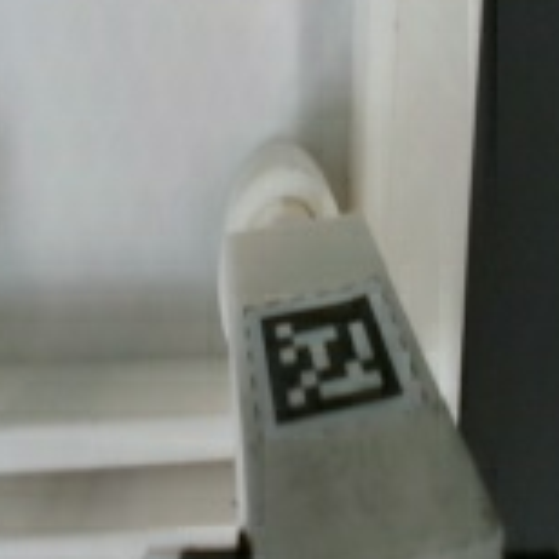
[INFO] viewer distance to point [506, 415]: 0.180 m
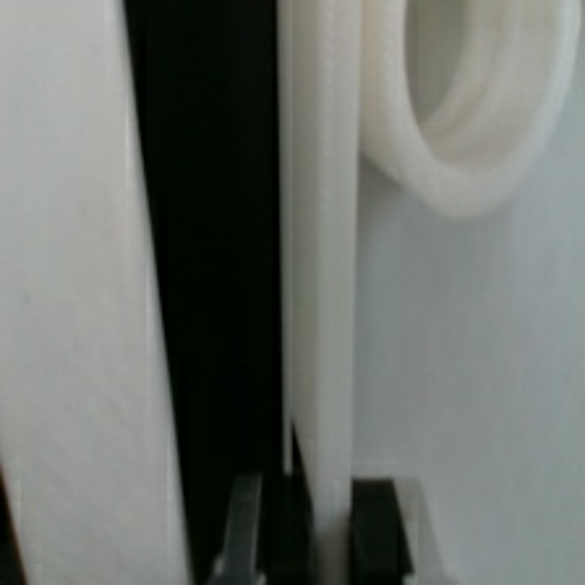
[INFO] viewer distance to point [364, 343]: 0.090 m
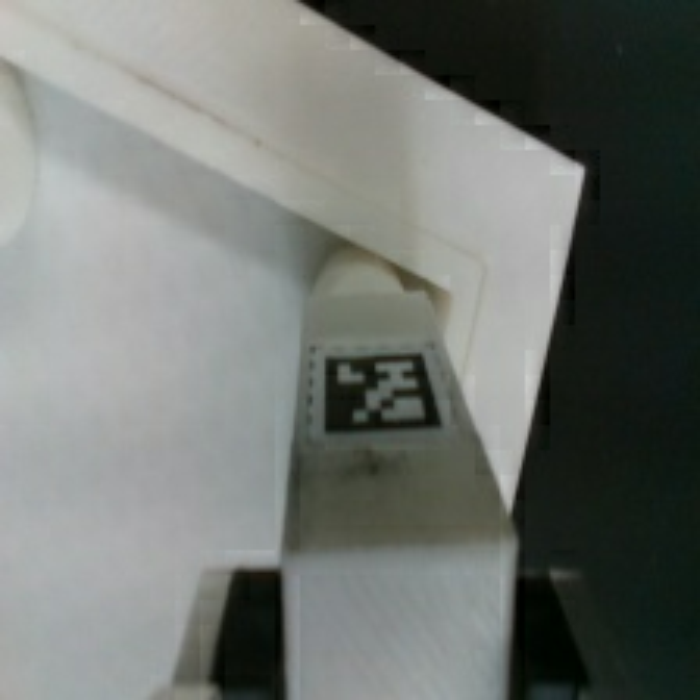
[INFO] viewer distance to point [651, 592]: 0.180 m
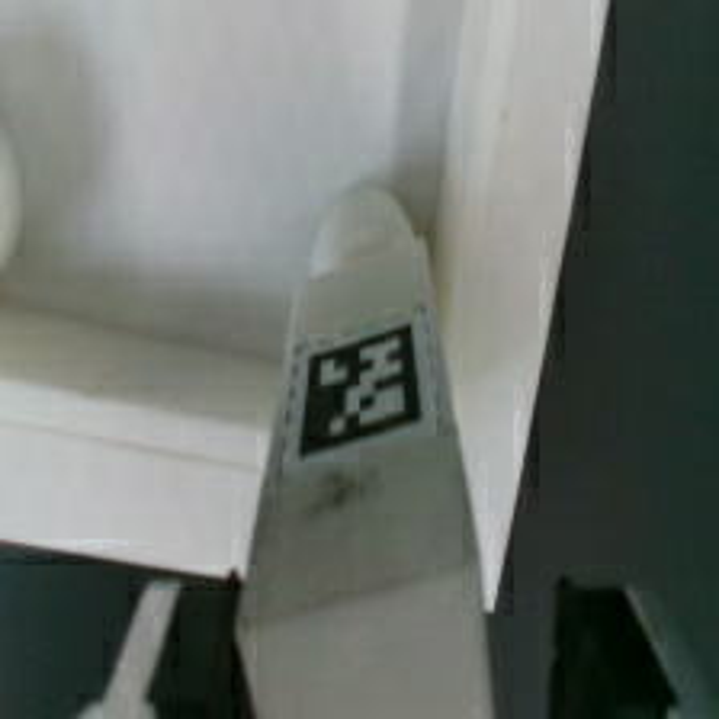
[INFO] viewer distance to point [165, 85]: 0.138 m
